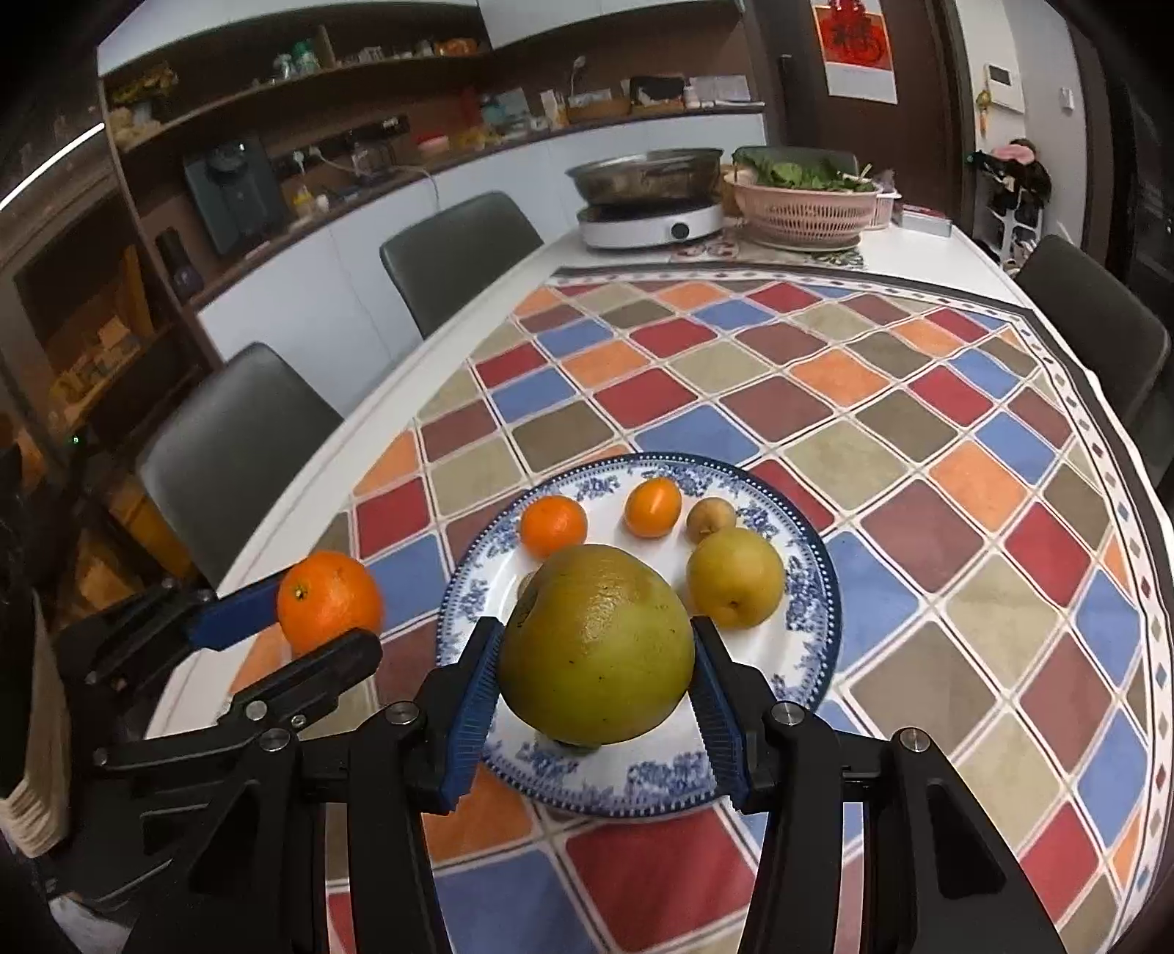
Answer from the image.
The big green-yellow pear located at [596, 642] width? -> Just about 1.8 inches.
Let me know the depth of the plate. -> Approximately 8.3 inches.
Is the big green-yellow pear located at [596, 642] or is the yellow pear located at [734, 576] the farther one from the camera? -> The yellow pear is farther.
